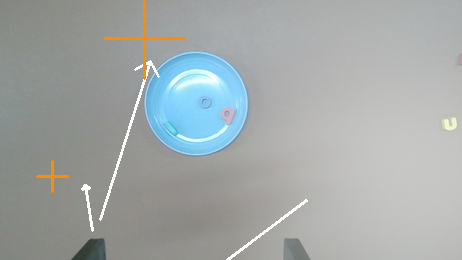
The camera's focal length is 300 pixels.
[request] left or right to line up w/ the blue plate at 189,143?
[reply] left
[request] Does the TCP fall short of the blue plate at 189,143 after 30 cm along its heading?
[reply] yes
